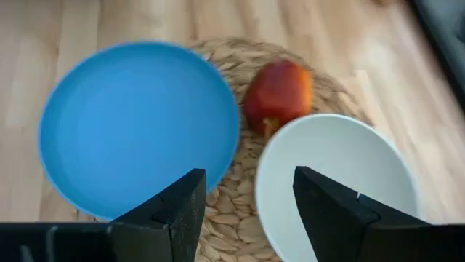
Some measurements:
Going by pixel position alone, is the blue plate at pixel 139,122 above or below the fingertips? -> Above.
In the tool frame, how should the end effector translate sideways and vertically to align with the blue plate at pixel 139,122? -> Left 4.4 inches / down 1.0 inches.
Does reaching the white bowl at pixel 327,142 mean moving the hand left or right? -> Right.
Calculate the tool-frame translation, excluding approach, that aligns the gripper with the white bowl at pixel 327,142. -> Right 3.4 inches / down 1.4 inches.
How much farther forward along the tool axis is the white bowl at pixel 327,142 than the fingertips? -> 4.8 inches.
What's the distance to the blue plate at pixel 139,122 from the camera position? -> 10.4 inches.
